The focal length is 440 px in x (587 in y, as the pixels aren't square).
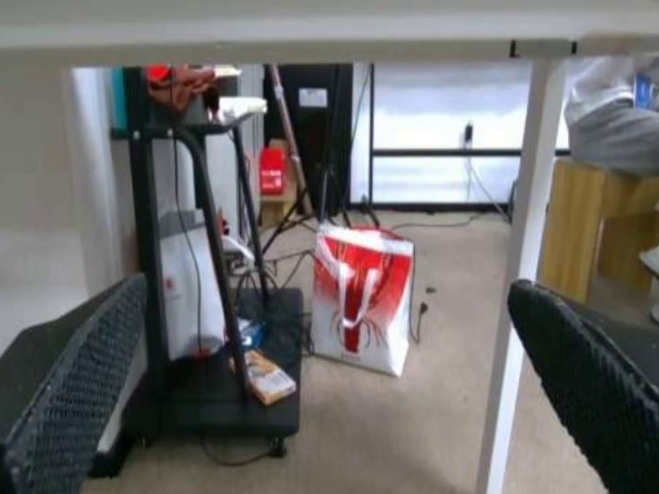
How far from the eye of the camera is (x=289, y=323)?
54.12 inches

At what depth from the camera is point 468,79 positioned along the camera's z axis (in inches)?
109.28

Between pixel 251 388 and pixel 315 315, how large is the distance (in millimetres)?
352

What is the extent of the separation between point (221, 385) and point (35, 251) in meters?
0.48

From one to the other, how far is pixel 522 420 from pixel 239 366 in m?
0.72

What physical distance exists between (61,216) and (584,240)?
1.80m

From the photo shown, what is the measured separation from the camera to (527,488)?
0.96 metres

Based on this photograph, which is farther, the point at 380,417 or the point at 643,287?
the point at 643,287

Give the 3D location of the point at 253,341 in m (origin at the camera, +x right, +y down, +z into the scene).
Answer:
(-0.219, 0.205, 1.255)

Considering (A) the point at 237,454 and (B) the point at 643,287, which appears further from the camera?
(B) the point at 643,287

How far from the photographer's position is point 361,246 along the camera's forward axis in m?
1.30

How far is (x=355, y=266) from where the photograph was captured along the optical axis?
1284 mm

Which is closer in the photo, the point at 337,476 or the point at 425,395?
the point at 337,476

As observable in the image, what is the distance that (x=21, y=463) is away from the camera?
0.190 feet

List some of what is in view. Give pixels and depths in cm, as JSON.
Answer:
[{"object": "black cart", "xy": [214, 409], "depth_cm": 101.0}, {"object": "red-and-white shopping bag", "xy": [362, 299], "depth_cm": 127.4}]

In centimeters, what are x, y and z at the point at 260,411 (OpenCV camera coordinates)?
(-16.0, 28.8, 101.3)

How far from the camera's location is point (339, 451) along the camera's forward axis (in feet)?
3.40

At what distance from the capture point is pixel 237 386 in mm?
1087
